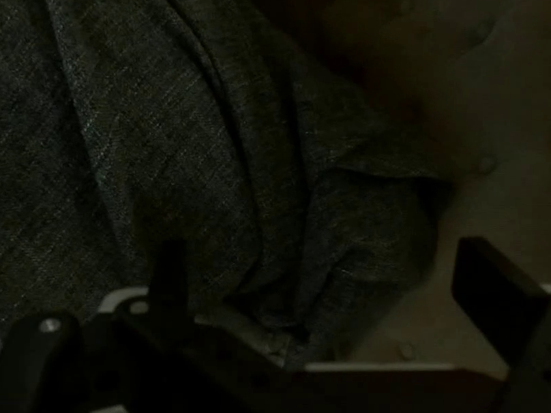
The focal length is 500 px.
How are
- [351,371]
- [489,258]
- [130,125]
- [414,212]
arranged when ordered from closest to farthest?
[351,371], [489,258], [130,125], [414,212]

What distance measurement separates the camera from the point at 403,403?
0.091m

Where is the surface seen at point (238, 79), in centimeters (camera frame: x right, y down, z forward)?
(-3.7, -12.6, 48.9)

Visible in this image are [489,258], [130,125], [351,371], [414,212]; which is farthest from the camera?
[414,212]

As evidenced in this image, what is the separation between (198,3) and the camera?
483mm

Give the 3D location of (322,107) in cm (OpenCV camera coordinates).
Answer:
(4.9, -10.6, 53.7)

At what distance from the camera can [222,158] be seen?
48.7 cm

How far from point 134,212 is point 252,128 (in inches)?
5.60

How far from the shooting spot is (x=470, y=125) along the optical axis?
62.3 cm

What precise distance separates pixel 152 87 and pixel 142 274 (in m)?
0.173

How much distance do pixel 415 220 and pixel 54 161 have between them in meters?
0.380

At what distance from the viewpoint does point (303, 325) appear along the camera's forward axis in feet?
1.966

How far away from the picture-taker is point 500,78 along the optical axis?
605mm

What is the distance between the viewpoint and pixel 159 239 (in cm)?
48.1

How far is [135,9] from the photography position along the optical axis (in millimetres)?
457

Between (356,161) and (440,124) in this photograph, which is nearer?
(356,161)

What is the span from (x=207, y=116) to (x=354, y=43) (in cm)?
33.6

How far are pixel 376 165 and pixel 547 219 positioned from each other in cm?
21.4

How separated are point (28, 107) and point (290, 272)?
1.088ft

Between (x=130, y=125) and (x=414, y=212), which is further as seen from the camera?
(x=414, y=212)

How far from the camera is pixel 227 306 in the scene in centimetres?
64.4

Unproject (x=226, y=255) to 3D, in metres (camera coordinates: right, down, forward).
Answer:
(-0.051, 0.051, 0.513)
